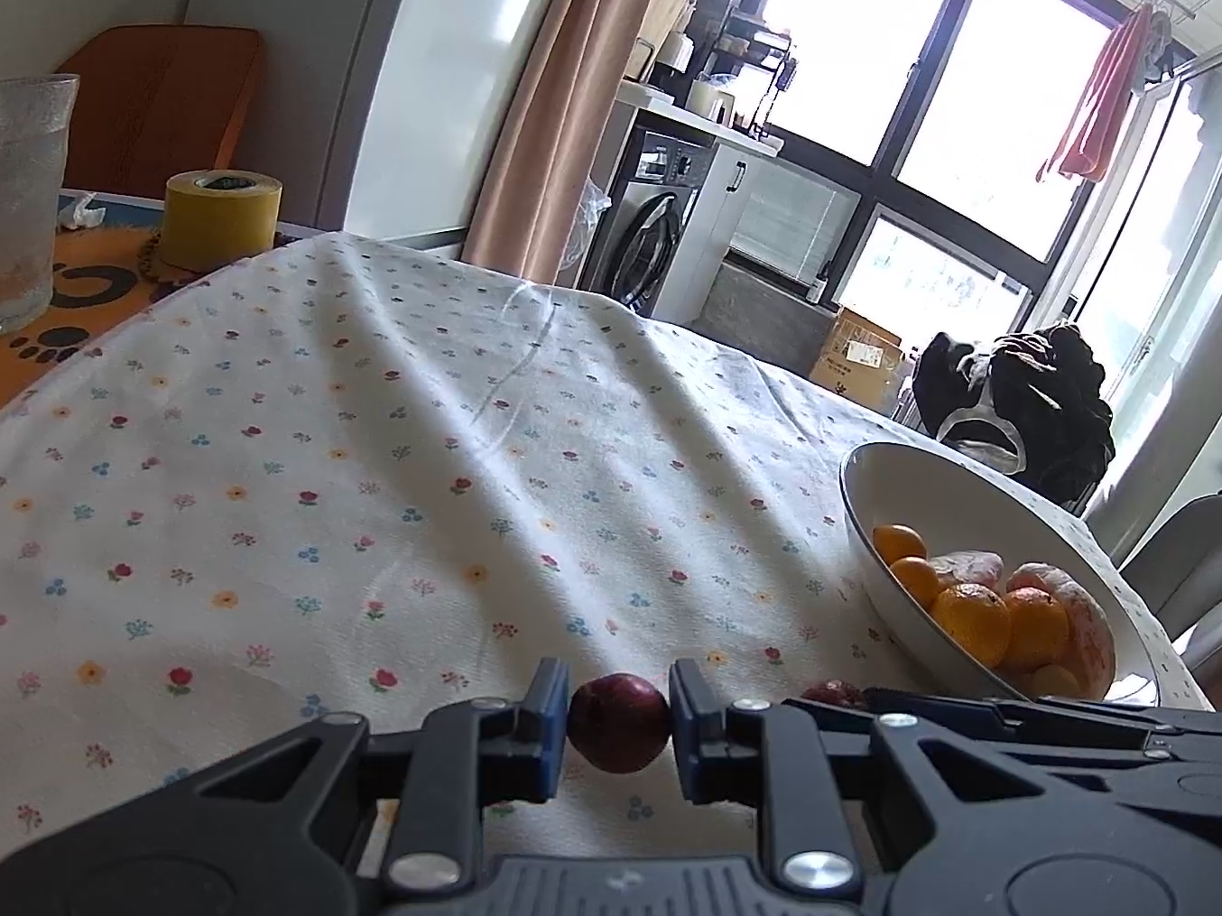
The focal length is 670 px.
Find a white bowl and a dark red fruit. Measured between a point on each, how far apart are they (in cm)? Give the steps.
White bowl: at (922, 489), depth ≈ 34.8 cm
Dark red fruit: at (616, 713), depth ≈ 12.6 cm
Difference in the image plane ≈ 17.7 cm
Depth difference = 34.8 - 12.6 = 22.2 cm
Total distance = √(difference in the image plane² + depth difference²) = √(17.7² + 22.2²) = 28.4 cm
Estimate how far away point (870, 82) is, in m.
2.216
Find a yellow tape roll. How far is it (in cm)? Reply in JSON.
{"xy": [220, 217], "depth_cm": 32.0}
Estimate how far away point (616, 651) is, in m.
0.205
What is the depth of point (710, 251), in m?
2.446
